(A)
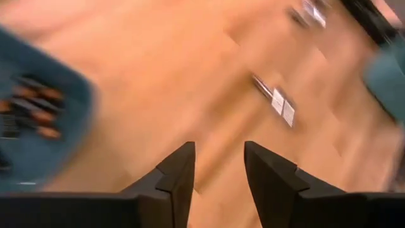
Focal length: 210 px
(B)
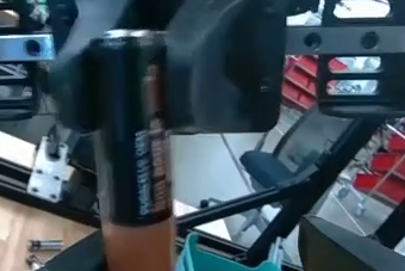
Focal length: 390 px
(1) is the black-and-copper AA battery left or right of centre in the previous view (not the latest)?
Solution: Left.
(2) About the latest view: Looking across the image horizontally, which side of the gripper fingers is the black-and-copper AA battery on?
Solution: Left.
